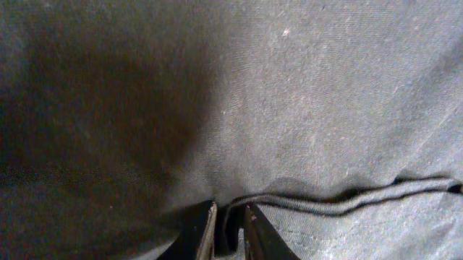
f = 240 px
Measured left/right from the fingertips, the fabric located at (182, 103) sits 1.6 centimeters left.
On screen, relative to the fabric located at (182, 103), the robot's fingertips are lower.
